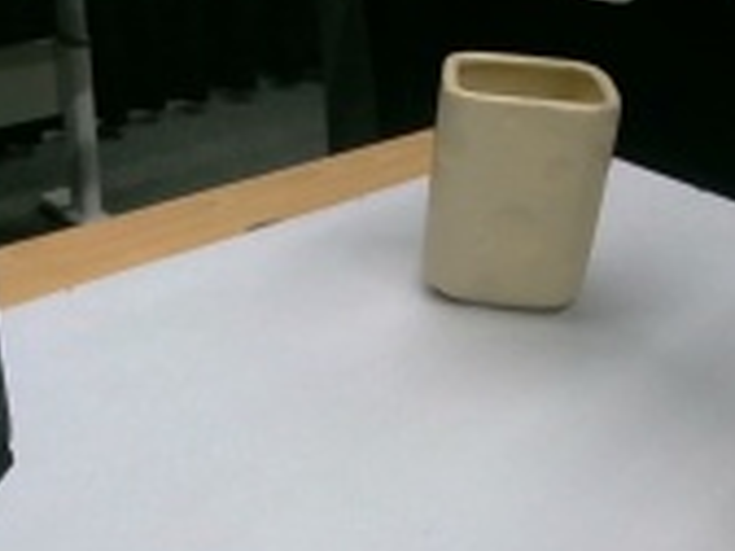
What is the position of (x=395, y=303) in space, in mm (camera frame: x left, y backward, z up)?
(-14, -476, -15)

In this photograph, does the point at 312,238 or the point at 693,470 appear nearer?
the point at 693,470

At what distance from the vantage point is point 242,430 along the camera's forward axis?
37.8 centimetres

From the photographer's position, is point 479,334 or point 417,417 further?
point 479,334

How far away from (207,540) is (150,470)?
0.044m

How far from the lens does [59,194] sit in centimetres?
205.1

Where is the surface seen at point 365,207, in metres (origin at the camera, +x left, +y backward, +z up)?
(0.001, -0.577, 0.040)

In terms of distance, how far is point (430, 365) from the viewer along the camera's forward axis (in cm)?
43.0

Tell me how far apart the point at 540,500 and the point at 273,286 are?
0.628 feet

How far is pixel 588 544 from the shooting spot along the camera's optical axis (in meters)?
0.333

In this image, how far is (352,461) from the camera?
36.6 cm

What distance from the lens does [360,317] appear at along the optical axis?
465 millimetres

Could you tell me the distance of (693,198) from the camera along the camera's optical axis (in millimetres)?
626

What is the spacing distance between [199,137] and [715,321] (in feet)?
7.115

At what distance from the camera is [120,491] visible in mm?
341

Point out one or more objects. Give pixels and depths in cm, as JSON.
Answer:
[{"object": "cup", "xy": [514, 181], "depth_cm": 44.1}]

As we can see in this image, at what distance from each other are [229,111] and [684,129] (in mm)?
1869

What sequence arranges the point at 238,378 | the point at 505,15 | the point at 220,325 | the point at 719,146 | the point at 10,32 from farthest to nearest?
the point at 10,32, the point at 505,15, the point at 719,146, the point at 220,325, the point at 238,378
